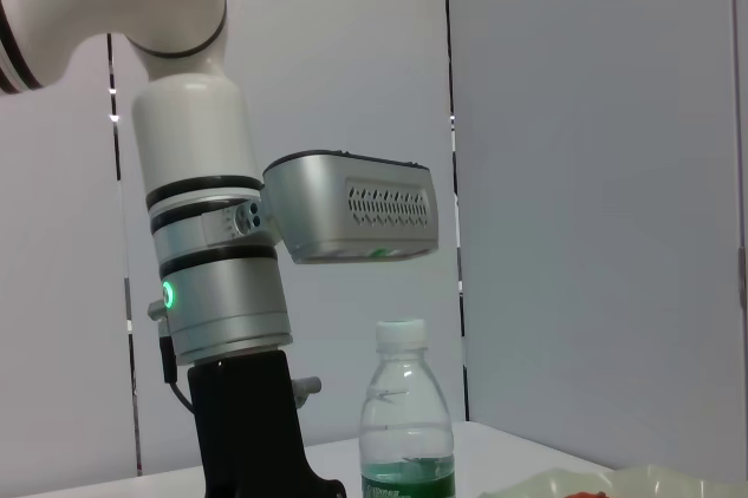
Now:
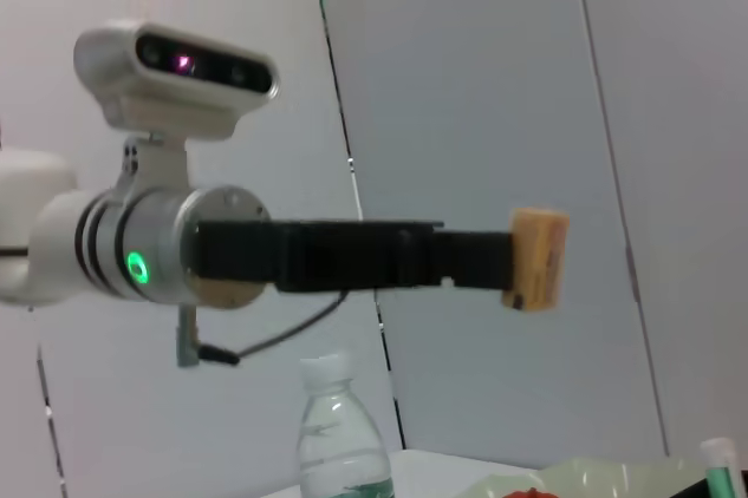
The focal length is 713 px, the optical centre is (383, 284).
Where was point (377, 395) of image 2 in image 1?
[448, 363]
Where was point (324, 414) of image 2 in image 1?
[393, 380]
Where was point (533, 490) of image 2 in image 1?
[601, 494]
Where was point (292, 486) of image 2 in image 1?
[353, 439]
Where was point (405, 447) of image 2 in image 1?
[469, 419]
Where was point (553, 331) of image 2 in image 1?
[645, 326]
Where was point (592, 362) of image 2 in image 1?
[683, 366]
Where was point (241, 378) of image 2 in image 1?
[316, 326]
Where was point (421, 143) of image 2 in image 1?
[532, 110]
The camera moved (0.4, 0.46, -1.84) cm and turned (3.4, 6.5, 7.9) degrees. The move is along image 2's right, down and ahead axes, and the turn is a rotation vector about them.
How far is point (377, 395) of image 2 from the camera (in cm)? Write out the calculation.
Match in image 1: (448, 363)
Lens distortion: small
Corrected for the turn = (448, 363) rotated by (-3.4, -6.5, -7.9) degrees = (381, 401)
Parallax in y = 401 - 395 = 6 px, too small to triangulate
Estimated depth ≈ 94.6 cm
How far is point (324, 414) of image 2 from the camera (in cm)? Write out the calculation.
Match in image 1: (393, 380)
Lens distortion: small
Corrected for the turn = (393, 380) rotated by (-3.4, -6.5, -7.9) degrees = (328, 427)
Parallax in y = 427 - 414 = 13 px
Pixels from centre = 427 - 284 = 143 px
Depth = (focal length · move down - pixels from centre · move ahead) / parallax = (713 · 0.46 - 143 · (-1.84)) / 13 = (327.98 - (-263.12)) / 13 = 591.1 / 13 = 45.5 cm
